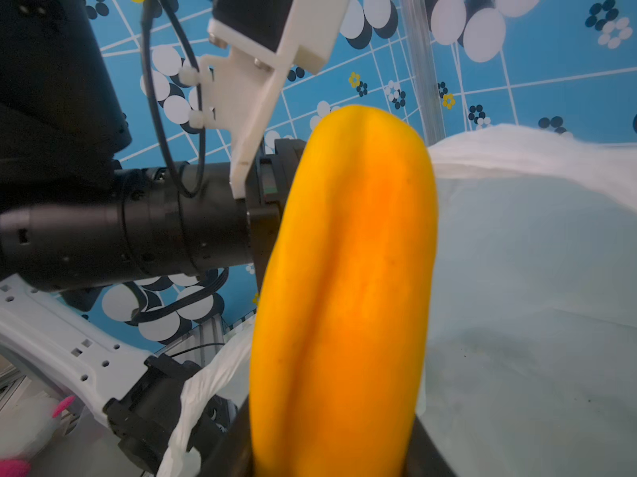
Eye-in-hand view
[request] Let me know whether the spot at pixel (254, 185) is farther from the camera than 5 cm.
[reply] yes
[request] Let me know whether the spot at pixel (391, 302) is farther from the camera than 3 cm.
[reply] yes
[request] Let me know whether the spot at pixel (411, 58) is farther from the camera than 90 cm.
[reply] no
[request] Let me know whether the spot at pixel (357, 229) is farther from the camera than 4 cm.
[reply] yes
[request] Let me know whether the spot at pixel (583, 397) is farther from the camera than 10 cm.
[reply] yes
